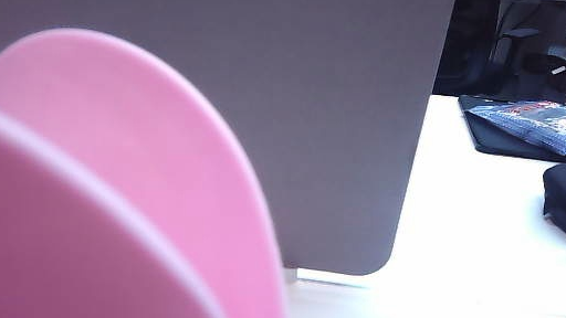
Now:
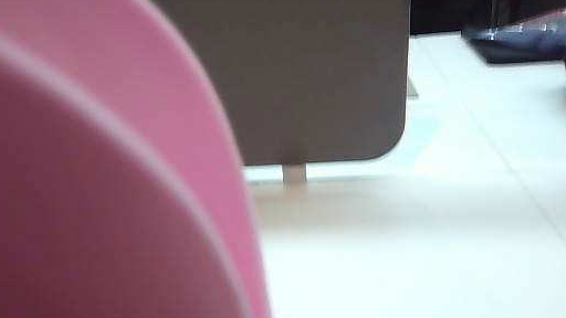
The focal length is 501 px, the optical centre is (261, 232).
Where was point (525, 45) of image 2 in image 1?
[515, 133]
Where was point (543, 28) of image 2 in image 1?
[534, 121]
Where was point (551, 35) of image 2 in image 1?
[539, 131]
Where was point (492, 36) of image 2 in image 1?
[487, 116]
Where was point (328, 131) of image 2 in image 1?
[326, 246]
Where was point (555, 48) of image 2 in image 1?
[540, 143]
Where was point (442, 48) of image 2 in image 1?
[439, 115]
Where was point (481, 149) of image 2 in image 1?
[457, 266]
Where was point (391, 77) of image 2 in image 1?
[389, 215]
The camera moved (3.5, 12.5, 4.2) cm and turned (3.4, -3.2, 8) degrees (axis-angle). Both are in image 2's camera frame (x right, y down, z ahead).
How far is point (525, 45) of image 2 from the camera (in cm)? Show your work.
Match in image 1: (515, 133)
Lens distortion: small
Corrected for the turn = (515, 133) rotated by (-3.4, 3.2, -8) degrees = (533, 124)
Shift in y = 124 − 45 = 79 px
Pixels from centre = 124 − 232 = -108 px
Depth = (focal length × move down − pixels from centre × move ahead) / shift = (501 × 12.5 − (-108) × 4.2) / 79 = (6262.5 − (-453.6)) / 79 = 6716.1 / 79 = 85.0 cm
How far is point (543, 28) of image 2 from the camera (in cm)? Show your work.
Match in image 1: (534, 121)
Lens distortion: small
Corrected for the turn = (534, 121) rotated by (-3.4, 3.2, -8) degrees = (551, 109)
Shift in y = 109 − 28 = 81 px
Pixels from centre = 109 − 232 = -123 px
Depth = (focal length × move down − pixels from centre × move ahead) / shift = (501 × 12.5 − (-123) × 4.2) / 81 = (6262.5 − (-516.6)) / 81 = 6779.1 / 81 = 83.7 cm
